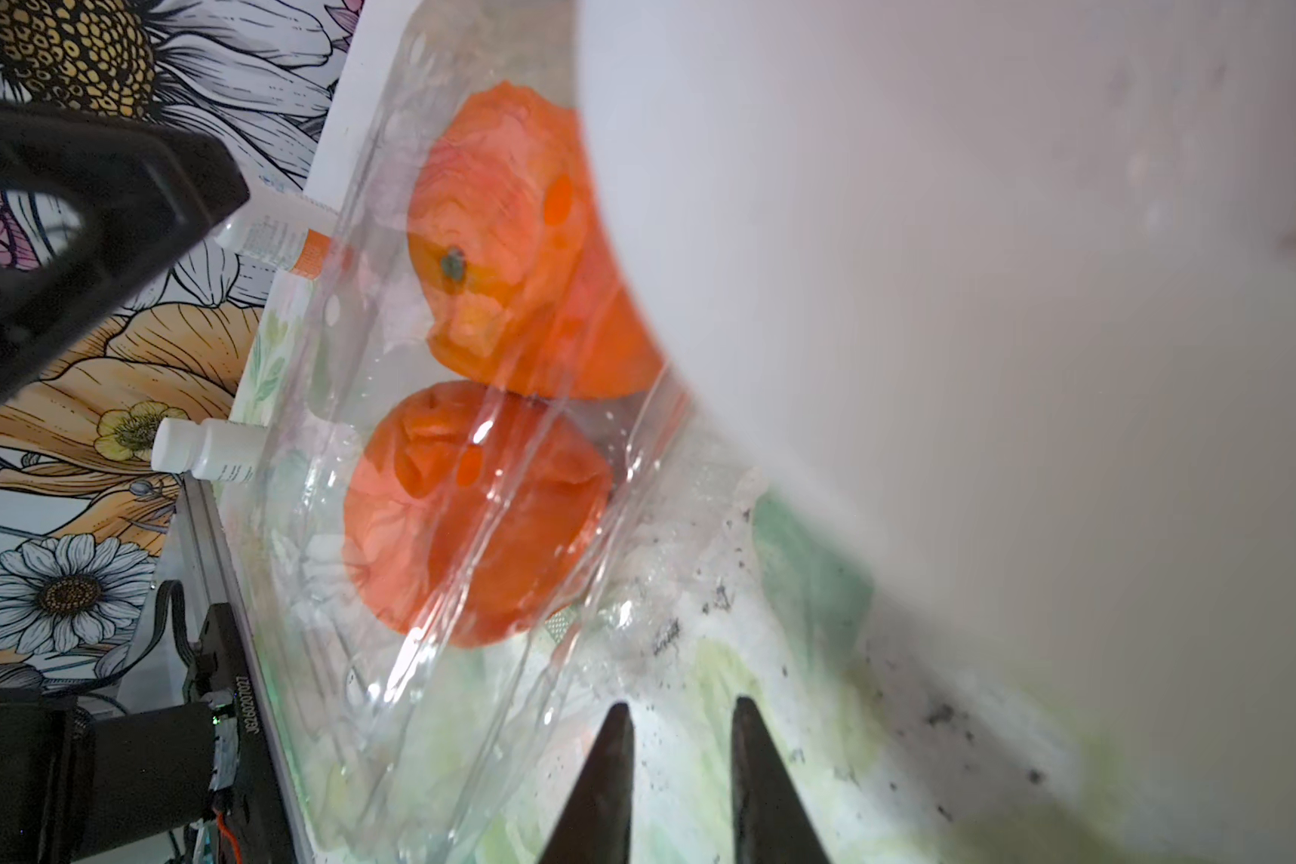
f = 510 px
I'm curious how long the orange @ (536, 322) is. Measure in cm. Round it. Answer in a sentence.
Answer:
It measures roughly 8 cm.
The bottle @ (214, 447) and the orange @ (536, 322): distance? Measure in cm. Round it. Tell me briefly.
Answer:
Around 29 cm.
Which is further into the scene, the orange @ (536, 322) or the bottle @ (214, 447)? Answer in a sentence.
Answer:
The bottle is further away.
